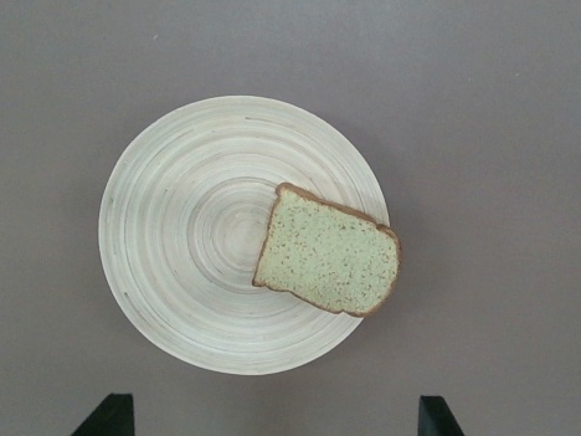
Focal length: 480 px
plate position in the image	(x=181, y=280)
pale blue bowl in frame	no
